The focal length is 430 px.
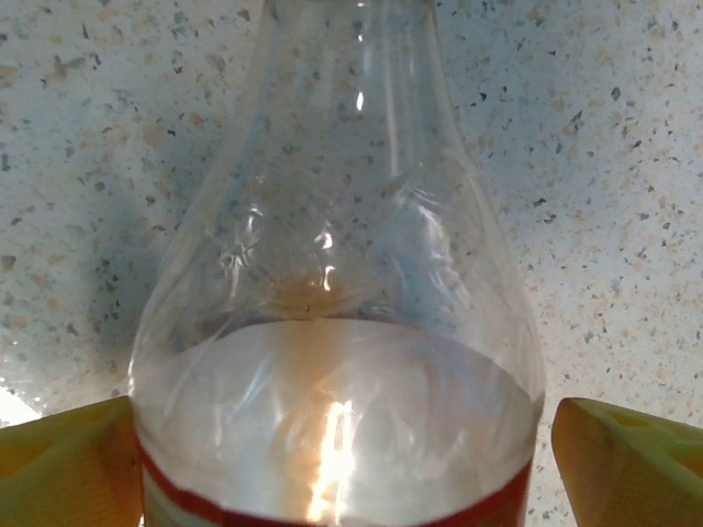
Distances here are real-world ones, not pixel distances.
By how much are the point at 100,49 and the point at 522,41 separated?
0.337 feet

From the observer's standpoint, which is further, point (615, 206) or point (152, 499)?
point (615, 206)

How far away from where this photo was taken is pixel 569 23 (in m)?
0.117

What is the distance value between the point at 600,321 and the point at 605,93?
72 mm

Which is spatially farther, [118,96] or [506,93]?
[506,93]

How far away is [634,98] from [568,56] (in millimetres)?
27

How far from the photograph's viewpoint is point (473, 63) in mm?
112

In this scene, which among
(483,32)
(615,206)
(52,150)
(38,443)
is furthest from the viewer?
(615,206)

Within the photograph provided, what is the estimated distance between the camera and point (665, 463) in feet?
0.207

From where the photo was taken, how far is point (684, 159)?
0.453 feet

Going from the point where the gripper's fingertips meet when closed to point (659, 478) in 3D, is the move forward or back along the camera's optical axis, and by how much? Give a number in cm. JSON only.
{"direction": "back", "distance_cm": 3.1}

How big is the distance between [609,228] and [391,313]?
77 mm

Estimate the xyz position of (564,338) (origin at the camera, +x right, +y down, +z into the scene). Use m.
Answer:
(0.070, 0.025, 0.140)

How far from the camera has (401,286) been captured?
11.9cm

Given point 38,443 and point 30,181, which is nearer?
point 38,443

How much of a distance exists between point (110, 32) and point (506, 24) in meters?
0.095

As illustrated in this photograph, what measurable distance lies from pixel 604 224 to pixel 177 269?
0.127 m

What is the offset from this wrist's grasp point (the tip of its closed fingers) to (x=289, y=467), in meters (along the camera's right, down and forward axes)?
(-0.016, 0.013, 0.006)

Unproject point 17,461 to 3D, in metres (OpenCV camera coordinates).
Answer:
(-0.056, 0.033, 0.071)

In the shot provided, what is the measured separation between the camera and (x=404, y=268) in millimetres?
118

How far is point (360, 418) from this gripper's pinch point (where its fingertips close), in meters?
0.017

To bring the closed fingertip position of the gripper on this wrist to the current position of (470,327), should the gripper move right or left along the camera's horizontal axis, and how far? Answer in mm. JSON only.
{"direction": "right", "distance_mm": 35}

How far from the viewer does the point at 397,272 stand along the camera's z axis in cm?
11.8

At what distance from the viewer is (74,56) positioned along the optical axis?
0.088 metres

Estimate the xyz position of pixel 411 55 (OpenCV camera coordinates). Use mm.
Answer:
(15, -52, 107)

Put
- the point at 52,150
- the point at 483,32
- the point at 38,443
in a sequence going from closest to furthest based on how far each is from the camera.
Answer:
the point at 38,443
the point at 52,150
the point at 483,32

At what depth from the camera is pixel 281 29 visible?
9.7 centimetres
